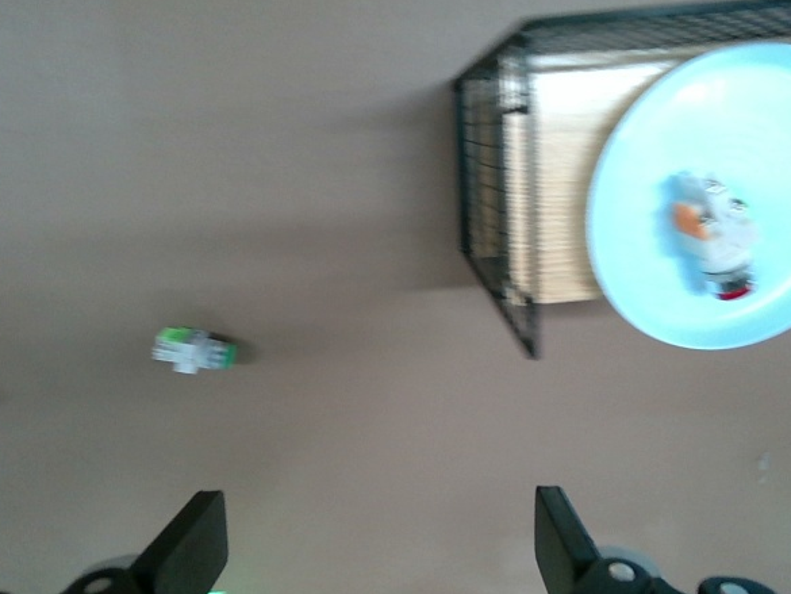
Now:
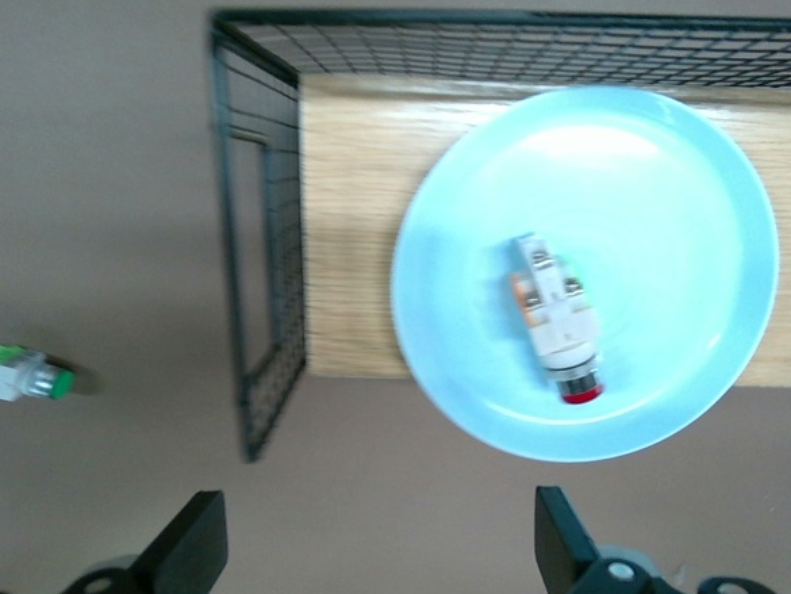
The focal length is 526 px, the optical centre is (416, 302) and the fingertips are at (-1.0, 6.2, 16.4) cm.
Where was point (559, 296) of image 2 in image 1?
[729, 214]
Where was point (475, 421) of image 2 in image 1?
[649, 325]
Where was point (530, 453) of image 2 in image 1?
[690, 345]
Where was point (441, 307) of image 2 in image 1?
[621, 237]
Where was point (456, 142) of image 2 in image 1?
[635, 101]
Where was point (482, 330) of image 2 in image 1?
[650, 252]
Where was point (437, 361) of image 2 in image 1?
[619, 281]
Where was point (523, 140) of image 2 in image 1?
[688, 93]
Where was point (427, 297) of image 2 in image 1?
[612, 230]
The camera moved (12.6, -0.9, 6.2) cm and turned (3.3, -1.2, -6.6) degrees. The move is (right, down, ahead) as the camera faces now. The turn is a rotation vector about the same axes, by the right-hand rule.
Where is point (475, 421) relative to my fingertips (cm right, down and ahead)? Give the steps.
Match in image 1: (649, 325)
Lens distortion: small
Without the rotation = (649, 325) rotated by (-3.3, 1.2, 6.6) degrees = (658, 384)
Disparity in x = 658 - 475 = 183 px
Pixels from centre = 658 - 416 = 242 px
Depth = (focal length × move right - pixels from centre × move ahead) / disparity = (526 × 12.6 - 242 × 6.2) / 183 = (6627.6 - 1500.4) / 183 = 5127.2 / 183 = 28.0 cm
Right of the camera = (x - centre x) × depth / focal length = (475 - 416) × 28.0 / 526 = 3.1 cm
Down from the camera = (y - centre y) × depth / focal length = (421 - 302) × 28.0 / 526 = 6.3 cm
From the fingertips = (right, down, depth) - fingertips = (3.1, 6.3, 28.0) - (-1.0, 6.2, 16.4) = (4.1, 0.1, 11.6) cm
Is that point where the fingertips would close? no
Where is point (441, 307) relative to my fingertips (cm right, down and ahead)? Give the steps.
Match in image 1: (621, 237)
Lens distortion: small
Without the rotation = (621, 237) rotated by (-3.3, 1.2, 6.6) degrees = (637, 292)
Disparity in x = 637 - 441 = 196 px
Pixels from centre = 637 - 416 = 221 px
Depth = (focal length × move right - pixels from centre × move ahead) / disparity = (526 × 12.6 - 221 × 6.2) / 196 = (6627.6 - 1370.2) / 196 = 5257.4 / 196 = 26.8 cm
Right of the camera = (x - centre x) × depth / focal length = (441 - 416) × 26.8 / 526 = 1.3 cm
Down from the camera = (y - centre y) × depth / focal length = (307 - 302) × 26.8 / 526 = 0.3 cm
From the fingertips = (right, down, depth) - fingertips = (1.3, 0.3, 26.8) - (-1.0, 6.2, 16.4) = (2.3, -5.9, 10.4) cm
Is that point where the fingertips would close? no
